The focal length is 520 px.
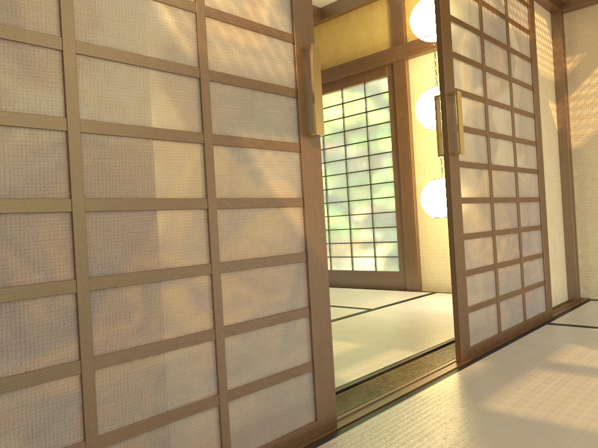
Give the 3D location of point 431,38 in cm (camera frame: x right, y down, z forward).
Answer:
(109, -152, 425)

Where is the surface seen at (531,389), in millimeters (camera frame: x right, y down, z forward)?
(904, 644, 2016)

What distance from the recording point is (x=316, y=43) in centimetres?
575

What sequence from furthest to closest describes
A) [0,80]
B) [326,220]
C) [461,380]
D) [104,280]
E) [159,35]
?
[326,220] > [461,380] > [159,35] > [104,280] > [0,80]

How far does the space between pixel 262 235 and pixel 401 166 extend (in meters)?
3.66

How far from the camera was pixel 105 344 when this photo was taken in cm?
120

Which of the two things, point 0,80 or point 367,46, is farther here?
point 367,46

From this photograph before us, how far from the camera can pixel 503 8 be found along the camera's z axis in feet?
10.0

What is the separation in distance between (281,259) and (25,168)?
779mm

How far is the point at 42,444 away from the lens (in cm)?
109

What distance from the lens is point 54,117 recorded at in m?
1.13

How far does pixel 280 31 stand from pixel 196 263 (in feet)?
2.65

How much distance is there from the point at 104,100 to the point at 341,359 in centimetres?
184

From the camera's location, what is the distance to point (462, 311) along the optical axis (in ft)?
8.16

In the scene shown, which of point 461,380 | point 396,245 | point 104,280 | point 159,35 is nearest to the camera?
point 104,280

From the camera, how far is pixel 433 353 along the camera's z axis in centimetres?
268

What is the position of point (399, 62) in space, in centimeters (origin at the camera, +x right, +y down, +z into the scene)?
(97, -156, 498)

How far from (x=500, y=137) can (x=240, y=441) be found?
2240 millimetres

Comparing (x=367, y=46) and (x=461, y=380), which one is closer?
(x=461, y=380)

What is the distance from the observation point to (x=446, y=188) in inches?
97.5

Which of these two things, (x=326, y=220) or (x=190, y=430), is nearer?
(x=190, y=430)

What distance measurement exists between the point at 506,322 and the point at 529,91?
4.95 feet

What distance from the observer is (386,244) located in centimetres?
525
